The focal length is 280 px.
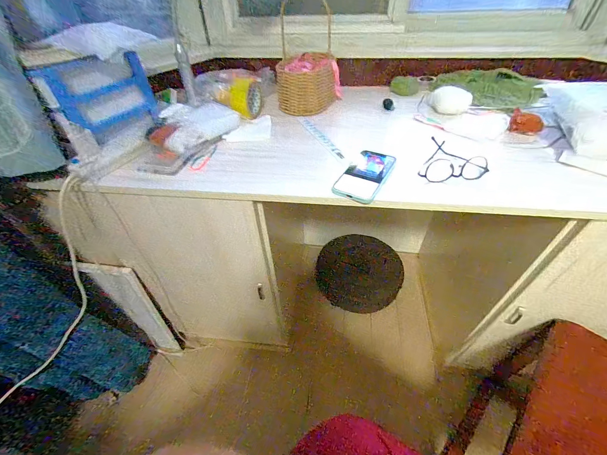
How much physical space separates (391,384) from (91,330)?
112.5 cm

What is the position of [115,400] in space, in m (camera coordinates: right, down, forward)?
(-0.643, 0.594, 0.944)

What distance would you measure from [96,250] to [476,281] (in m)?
1.407

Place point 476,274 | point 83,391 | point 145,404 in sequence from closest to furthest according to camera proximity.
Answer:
1. point 83,391
2. point 145,404
3. point 476,274

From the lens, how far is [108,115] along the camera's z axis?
650 mm

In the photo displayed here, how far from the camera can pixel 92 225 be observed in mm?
676

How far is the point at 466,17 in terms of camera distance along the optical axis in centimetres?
91.4

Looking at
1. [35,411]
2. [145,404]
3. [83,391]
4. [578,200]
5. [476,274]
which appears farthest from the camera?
[476,274]

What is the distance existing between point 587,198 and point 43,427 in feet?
4.710

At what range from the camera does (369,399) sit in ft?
3.851

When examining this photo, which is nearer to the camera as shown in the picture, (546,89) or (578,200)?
(578,200)

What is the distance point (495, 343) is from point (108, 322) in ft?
3.877

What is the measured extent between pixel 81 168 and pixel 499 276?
1.442m

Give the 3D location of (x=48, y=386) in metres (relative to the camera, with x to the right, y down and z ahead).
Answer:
(-0.680, 0.424, 0.735)

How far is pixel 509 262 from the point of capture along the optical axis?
1123 millimetres

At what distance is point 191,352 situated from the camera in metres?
1.092

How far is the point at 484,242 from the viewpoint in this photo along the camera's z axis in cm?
119.5

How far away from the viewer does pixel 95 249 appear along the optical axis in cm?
70.3

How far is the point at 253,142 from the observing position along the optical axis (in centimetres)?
70.5

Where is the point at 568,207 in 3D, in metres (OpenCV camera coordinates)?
(0.516, -0.039, 0.535)

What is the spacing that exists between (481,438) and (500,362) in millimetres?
229

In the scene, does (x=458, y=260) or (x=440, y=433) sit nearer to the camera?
(x=440, y=433)
